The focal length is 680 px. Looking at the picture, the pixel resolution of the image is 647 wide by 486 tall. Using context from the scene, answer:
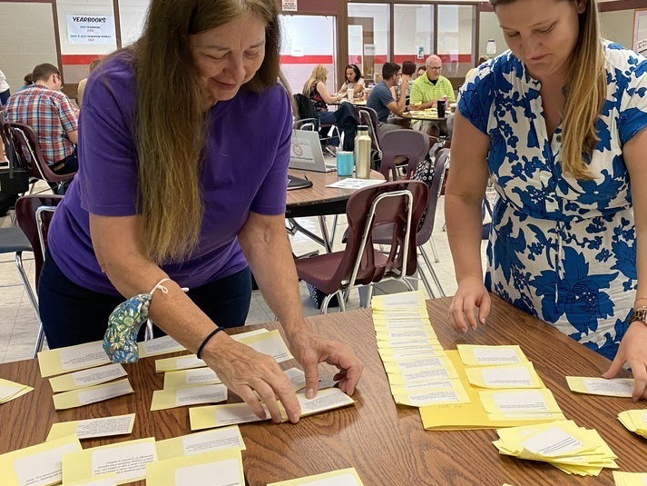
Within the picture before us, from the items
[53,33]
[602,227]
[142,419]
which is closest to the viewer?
[142,419]

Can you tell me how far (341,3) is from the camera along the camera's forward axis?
1174cm

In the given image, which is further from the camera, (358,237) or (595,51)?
(358,237)

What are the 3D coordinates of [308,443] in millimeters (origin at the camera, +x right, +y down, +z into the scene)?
(-22, 310, 1082)

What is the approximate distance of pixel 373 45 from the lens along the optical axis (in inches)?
486

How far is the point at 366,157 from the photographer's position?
3838mm

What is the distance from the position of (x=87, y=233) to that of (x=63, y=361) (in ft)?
1.01

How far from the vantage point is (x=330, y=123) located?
918 centimetres

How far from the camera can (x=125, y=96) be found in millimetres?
1232

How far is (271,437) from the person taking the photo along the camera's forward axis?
110 centimetres

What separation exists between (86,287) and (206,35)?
2.33ft

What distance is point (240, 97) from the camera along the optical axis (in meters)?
1.37

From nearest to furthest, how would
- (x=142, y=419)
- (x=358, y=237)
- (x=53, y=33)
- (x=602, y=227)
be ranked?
(x=142, y=419) < (x=602, y=227) < (x=358, y=237) < (x=53, y=33)

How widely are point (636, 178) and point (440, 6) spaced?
1191 centimetres

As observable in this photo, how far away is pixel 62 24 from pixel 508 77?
1079 cm

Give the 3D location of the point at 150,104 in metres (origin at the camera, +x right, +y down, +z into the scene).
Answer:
(-0.30, -0.24, 1.21)

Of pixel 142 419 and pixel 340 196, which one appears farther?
pixel 340 196

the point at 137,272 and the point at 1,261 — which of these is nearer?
the point at 137,272

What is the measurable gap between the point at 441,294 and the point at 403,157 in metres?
1.50

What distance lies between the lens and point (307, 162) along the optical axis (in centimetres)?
409

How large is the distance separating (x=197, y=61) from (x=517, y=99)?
26.6 inches

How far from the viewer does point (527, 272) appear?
5.02 feet

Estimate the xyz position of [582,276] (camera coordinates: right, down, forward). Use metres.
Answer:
(0.56, 0.07, 1.45)
